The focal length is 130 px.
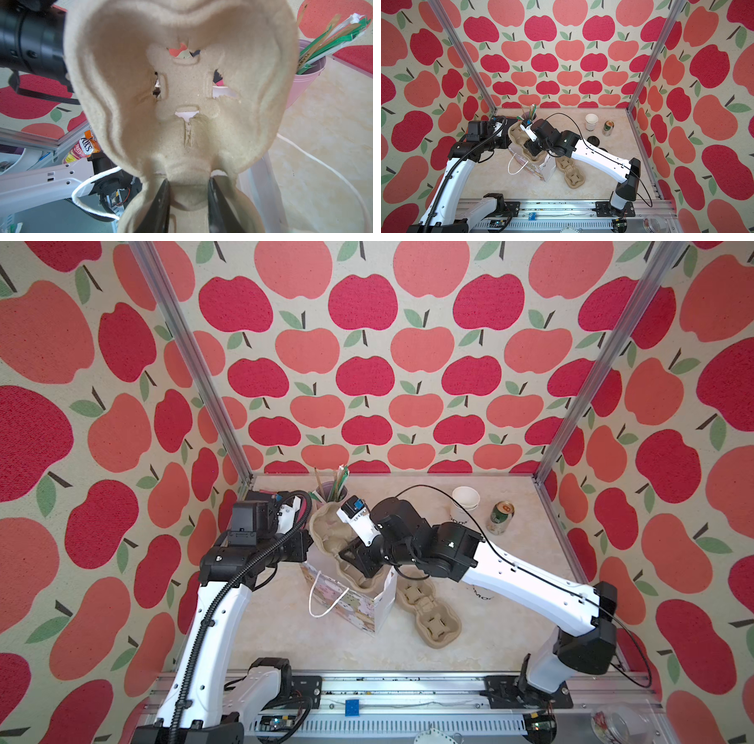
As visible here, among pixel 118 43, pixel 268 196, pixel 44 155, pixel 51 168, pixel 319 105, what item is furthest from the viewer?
pixel 44 155

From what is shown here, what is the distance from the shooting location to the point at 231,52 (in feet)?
0.256

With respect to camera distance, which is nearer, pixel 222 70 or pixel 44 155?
pixel 222 70

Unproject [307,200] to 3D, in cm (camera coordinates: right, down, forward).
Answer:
(27.5, 19.5, 30.1)

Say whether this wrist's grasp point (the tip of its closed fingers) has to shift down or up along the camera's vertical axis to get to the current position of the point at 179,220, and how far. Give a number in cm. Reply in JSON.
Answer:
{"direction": "down", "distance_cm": 2.1}

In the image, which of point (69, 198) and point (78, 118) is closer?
point (69, 198)

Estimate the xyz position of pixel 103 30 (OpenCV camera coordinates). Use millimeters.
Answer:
(-36, -32, 54)

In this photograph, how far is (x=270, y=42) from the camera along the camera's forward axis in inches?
2.32

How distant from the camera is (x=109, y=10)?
5.0 centimetres

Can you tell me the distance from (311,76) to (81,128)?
77.4cm

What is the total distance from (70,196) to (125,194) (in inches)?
5.95

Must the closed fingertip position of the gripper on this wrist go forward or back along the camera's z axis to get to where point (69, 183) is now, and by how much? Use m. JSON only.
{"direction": "forward", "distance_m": 0.160}

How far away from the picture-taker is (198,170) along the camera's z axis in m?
0.088

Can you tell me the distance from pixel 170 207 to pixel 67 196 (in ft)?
0.951

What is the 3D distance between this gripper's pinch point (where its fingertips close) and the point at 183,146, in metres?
0.026

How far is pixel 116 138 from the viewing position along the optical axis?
77 millimetres

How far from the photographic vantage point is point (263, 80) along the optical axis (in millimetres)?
68

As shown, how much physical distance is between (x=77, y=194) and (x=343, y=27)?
579 millimetres

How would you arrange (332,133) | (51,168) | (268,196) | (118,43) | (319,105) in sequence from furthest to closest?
(319,105)
(332,133)
(268,196)
(51,168)
(118,43)

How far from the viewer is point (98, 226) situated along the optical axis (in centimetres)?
37.9

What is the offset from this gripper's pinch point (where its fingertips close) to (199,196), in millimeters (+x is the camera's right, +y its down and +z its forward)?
(9, 6, -3)

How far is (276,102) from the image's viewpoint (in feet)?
0.220

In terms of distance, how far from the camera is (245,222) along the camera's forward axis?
0.280 ft

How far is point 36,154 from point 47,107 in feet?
0.710

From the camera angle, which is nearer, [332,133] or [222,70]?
[222,70]

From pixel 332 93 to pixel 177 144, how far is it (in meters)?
0.523

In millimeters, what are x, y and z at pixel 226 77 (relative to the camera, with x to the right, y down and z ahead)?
(27, -23, 95)
